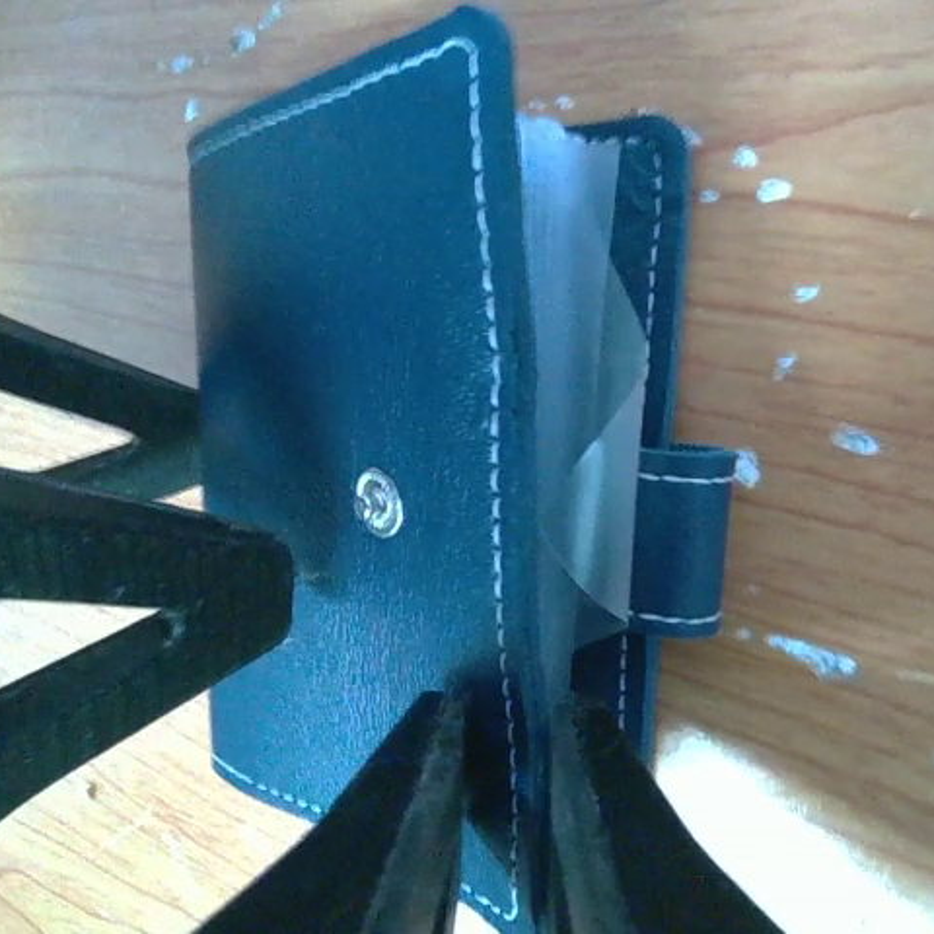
<question>To drag the small navy strap seen at <685, 481> toward the centre of the photo, which way should it be pulled, left or right?</question>
<answer>left</answer>
<question>If a caption for this image read 'the small navy strap seen at <685, 481> is on the left, the metal snap seen at <378, 501> is on the right', would the caption contain an error?</question>
<answer>yes</answer>
